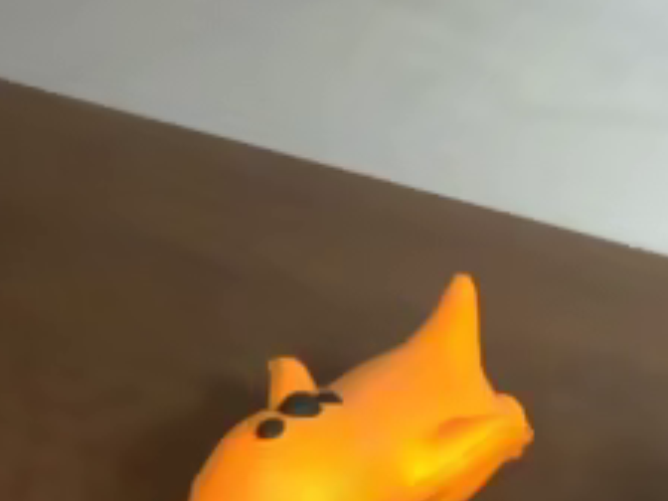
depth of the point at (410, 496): 12 in.
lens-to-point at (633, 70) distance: 23 in.
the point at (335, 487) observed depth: 11 in.
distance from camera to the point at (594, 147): 24 in.
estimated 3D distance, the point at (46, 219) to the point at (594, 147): 13 in.
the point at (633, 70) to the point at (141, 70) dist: 12 in.
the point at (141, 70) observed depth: 25 in.
